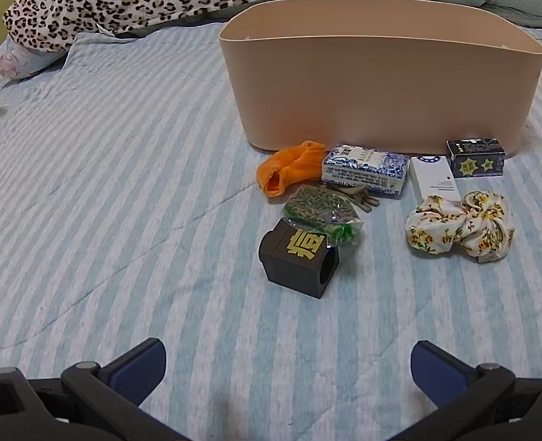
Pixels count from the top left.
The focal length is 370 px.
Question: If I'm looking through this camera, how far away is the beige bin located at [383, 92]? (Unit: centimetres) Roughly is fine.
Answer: 28 centimetres or so.

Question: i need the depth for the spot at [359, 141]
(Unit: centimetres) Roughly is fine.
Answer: Estimated at 32 centimetres.

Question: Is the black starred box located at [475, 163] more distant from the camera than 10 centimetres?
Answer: yes

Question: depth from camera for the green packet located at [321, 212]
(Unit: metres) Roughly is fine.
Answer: Its depth is about 0.24 metres.

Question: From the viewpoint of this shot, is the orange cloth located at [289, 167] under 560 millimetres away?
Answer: yes

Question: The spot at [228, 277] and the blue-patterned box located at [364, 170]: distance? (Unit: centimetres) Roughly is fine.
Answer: 13 centimetres

